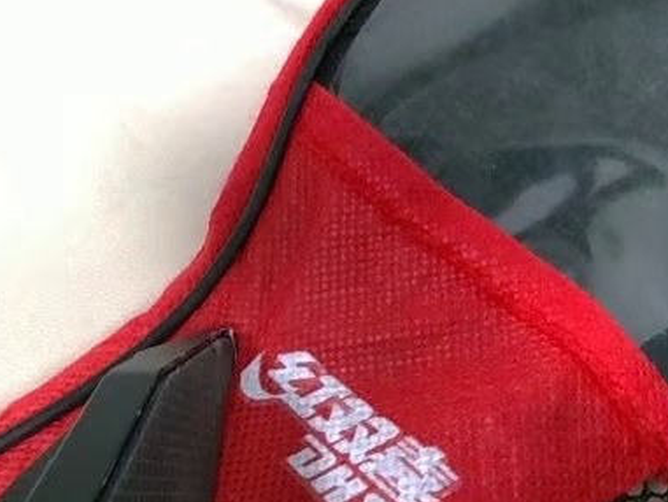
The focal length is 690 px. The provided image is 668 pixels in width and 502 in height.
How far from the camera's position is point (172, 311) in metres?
0.113

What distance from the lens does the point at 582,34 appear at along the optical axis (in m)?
0.118

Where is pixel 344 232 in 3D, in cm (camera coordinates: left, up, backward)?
(-0.2, 0.3, -10.8)

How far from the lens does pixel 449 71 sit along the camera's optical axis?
0.120 metres

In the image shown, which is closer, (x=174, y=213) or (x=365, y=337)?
(x=365, y=337)

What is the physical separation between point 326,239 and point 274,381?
23mm

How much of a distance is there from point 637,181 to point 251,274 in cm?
6.3

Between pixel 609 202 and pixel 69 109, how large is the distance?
0.340 feet

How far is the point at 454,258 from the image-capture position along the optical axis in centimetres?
10.2

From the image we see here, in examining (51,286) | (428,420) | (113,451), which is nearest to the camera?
(113,451)

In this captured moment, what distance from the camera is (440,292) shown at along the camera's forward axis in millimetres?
101

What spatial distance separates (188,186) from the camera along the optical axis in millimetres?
135

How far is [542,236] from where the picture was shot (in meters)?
0.107

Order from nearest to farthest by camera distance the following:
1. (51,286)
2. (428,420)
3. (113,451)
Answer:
1. (113,451)
2. (428,420)
3. (51,286)

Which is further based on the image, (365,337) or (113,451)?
(365,337)

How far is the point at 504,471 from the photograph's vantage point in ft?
0.284

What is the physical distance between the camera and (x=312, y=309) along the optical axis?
4.04 inches

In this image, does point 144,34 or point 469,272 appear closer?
point 469,272

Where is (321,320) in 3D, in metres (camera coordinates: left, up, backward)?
(0.002, -0.010, -0.102)

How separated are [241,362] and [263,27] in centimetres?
8.0

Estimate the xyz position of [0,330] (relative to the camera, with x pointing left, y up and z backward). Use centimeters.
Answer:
(5.7, -1.4, -12.2)

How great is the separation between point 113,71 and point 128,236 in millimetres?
38
